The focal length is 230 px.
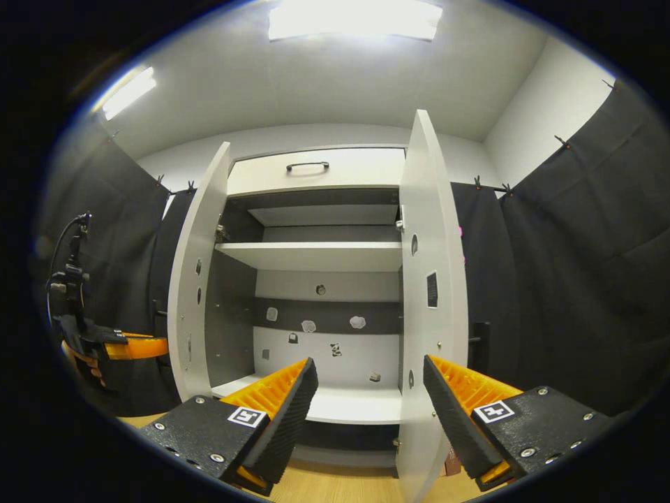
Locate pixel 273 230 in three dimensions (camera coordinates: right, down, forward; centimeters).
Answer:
(-24.0, -9.0, 83.9)

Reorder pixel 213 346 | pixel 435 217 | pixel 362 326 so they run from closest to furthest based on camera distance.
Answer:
1. pixel 435 217
2. pixel 213 346
3. pixel 362 326

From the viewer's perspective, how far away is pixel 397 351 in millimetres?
654

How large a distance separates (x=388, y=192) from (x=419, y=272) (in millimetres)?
315

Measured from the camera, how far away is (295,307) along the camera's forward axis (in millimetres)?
753

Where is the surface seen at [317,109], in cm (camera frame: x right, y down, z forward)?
(-24.1, -168.4, 190.6)

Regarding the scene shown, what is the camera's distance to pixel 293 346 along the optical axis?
70.4 centimetres

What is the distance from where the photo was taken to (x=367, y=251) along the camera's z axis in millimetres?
522

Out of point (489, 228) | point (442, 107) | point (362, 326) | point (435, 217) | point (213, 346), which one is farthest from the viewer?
point (442, 107)

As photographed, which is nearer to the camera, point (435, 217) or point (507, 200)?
point (435, 217)

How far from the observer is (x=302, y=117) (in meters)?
2.018

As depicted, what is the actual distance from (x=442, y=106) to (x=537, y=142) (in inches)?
41.26

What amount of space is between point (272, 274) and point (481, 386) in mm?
789

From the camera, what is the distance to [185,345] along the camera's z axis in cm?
33.1

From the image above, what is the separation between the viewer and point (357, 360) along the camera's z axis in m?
0.664

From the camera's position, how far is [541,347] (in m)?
0.561

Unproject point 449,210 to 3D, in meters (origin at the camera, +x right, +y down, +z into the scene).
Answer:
(0.107, -0.045, 0.188)

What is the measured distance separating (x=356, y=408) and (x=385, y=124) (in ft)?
8.581

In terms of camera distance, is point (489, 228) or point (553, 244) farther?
point (489, 228)

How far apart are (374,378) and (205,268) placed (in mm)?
637

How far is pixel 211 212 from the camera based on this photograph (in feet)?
1.559

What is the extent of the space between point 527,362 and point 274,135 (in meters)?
2.906

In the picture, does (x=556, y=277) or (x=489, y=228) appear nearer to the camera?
(x=556, y=277)
